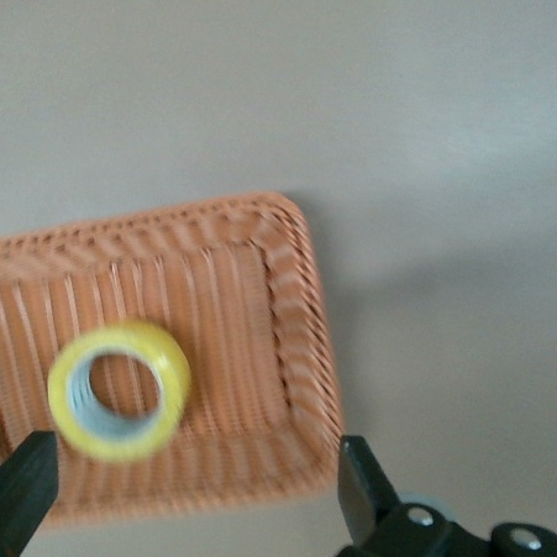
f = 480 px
**Tell me how much farther the gripper must advance to line up with the tape at <104, 435>.
A. 1.953 m
B. 0.236 m
C. 0.478 m
D. 0.966 m**
B

**From the wrist camera view, is the tape at <104, 435> on the gripper's left side?
A. No
B. Yes**
B

**Where does the brown wicker basket at <219, 269> sit relative to the end effector, in its frame, along all three axes?
A. 0.000 m to the right / 0.049 m down / 0.270 m forward
B. 0.000 m to the right / 0.049 m up / 0.270 m forward**
B

